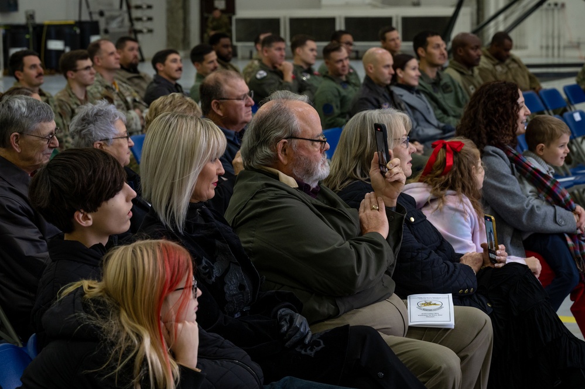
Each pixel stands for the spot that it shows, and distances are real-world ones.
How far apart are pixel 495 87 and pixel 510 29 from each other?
686 centimetres

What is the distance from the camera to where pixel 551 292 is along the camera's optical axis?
3.32 metres

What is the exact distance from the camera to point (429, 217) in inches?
121

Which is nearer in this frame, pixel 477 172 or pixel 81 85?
pixel 477 172

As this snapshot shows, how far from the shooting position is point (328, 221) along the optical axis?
2.39 metres

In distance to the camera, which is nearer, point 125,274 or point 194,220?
point 125,274

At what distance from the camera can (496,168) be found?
343 cm

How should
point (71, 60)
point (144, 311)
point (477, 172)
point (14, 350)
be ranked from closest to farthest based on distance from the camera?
point (144, 311) → point (14, 350) → point (477, 172) → point (71, 60)

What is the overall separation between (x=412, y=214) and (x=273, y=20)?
15351mm

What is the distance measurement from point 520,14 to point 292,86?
6675 millimetres

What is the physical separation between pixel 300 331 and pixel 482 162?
71.4 inches

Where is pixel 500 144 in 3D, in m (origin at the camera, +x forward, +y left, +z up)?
(3.54, -1.04, 0.25)

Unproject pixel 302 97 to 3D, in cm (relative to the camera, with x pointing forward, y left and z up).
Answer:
(275, -4, 38)

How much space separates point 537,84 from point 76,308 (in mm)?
7445

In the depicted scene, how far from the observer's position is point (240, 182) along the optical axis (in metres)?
2.45

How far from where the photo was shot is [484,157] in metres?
3.48

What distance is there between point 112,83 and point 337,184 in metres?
3.93

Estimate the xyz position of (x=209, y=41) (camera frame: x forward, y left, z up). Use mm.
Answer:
(8930, 1052, 1940)

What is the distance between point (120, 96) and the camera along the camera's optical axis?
611 cm

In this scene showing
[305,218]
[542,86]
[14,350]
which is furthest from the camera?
[542,86]

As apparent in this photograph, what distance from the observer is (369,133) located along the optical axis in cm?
281

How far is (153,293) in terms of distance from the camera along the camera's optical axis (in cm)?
144

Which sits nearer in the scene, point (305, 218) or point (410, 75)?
point (305, 218)
